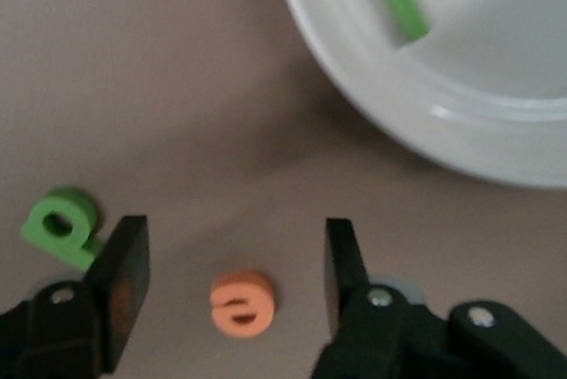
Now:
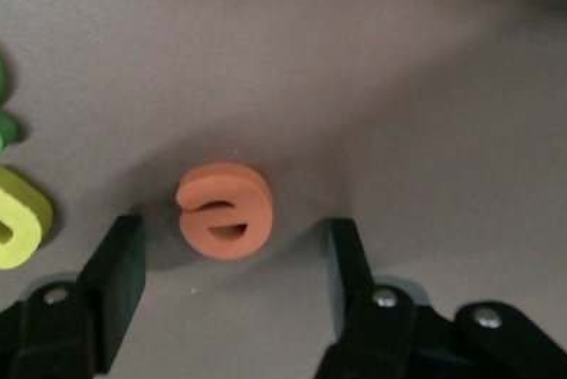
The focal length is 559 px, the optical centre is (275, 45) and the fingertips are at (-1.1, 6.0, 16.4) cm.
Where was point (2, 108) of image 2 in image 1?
[95, 237]
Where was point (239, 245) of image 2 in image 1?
[251, 328]
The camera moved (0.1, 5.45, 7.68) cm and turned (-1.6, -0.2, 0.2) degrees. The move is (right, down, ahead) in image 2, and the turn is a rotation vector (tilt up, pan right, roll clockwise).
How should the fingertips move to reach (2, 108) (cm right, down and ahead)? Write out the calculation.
Same point in image 1: (95, 237)
Lens distortion: small
Without the rotation = (95, 237) rotated by (1.6, 0.2, -0.2) degrees = (99, 220)
Shift in y = 220 - 108 = 112 px
Pixels from centre = 220 - 45 = 175 px
Depth = (focal length * move down - pixels from centre * move ahead) / shift = (559 * 5.45 - 175 * 7.68) / 112 = (3046.55 - 1344) / 112 = 1702.55 / 112 = 15.2 cm
Right of the camera = (x - centre x) * depth / focal length = (2 - 275) * 15.2 / 559 = -7.4 cm
Down from the camera = (y - centre y) * depth / focal length = (108 - 45) * 15.2 / 559 = 1.7 cm
From the fingertips = (right, down, depth) - fingertips = (-7.4, 1.7, 15.2) - (-1.1, 6.0, 16.4) = (-6.3, -4.3, -1.2) cm
Between the fingers? no
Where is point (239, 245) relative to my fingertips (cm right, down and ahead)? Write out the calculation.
Same point in image 1: (251, 328)
Lens distortion: small
Without the rotation = (251, 328) rotated by (1.6, 0.2, -0.2) degrees = (254, 309)
Shift in y = 309 - 245 = 64 px
Pixels from centre = 309 - 45 = 264 px
Depth = (focal length * move down - pixels from centre * move ahead) / shift = (559 * 5.45 - 264 * 7.68) / 64 = (3046.55 - 2027.52) / 64 = 1019.03 / 64 = 15.9 cm
Right of the camera = (x - centre x) * depth / focal length = (239 - 275) * 15.9 / 559 = -1.0 cm
Down from the camera = (y - centre y) * depth / focal length = (245 - 45) * 15.9 / 559 = 5.7 cm
From the fingertips = (right, down, depth) - fingertips = (-1.0, 5.7, 15.9) - (-1.1, 6.0, 16.4) = (0.1, -0.3, -0.5) cm
Between the fingers? yes
